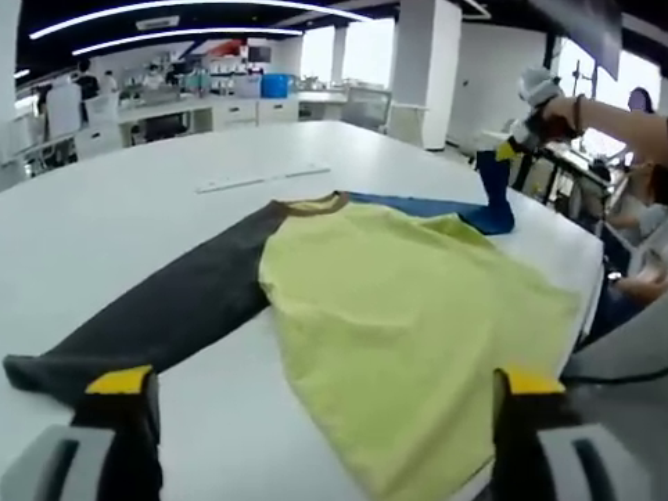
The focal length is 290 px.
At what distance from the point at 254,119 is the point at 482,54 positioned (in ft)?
14.20

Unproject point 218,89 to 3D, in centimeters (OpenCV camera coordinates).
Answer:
(-233.4, -331.4, 498.4)

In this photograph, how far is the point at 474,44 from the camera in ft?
12.54

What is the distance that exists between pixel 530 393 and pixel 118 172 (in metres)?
0.86

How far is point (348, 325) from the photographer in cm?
26.3

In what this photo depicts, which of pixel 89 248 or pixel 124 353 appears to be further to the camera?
pixel 89 248

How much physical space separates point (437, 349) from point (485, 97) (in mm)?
5398

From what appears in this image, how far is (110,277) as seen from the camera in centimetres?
28.0

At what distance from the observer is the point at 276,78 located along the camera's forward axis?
246.1 centimetres

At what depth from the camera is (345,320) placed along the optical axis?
0.27 m

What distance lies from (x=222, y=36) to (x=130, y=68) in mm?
2293

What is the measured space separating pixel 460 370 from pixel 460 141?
5.53 meters

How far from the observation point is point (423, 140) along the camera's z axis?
166.37 inches

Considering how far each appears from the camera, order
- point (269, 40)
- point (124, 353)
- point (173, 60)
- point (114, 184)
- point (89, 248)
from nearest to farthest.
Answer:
point (124, 353) < point (89, 248) < point (114, 184) < point (173, 60) < point (269, 40)

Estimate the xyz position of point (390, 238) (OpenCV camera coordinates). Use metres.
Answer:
(0.079, -0.017, 0.404)

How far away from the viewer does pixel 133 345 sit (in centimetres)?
20.9

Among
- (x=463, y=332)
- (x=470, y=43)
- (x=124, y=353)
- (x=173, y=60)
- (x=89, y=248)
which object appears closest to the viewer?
(x=124, y=353)

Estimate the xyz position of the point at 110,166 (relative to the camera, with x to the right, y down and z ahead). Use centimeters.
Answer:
(-65.2, -24.8, 64.5)

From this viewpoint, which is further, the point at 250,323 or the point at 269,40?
the point at 269,40

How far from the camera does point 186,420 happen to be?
16.9 centimetres

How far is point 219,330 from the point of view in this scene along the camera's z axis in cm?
24.6

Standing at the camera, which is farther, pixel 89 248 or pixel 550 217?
pixel 550 217

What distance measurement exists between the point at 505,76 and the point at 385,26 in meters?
2.57
